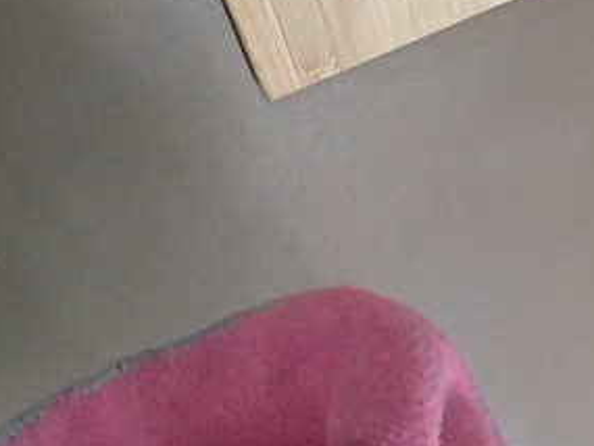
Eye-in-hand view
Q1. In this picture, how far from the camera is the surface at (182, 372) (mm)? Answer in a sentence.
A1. In this image, the depth of the surface at (182, 372) is roughly 186mm.

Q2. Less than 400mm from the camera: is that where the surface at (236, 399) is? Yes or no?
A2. Yes

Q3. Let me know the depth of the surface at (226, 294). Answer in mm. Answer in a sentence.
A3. In this image, the depth of the surface at (226, 294) is roughly 516mm.

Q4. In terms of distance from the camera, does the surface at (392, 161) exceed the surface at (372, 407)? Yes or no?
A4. Yes

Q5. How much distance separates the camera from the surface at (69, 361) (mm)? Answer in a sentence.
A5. The estimated depth of the surface at (69, 361) from the camera is 508mm.

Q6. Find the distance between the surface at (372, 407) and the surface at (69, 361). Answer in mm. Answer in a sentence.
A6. Measured point to point, the surface at (372, 407) and the surface at (69, 361) are 394mm apart.

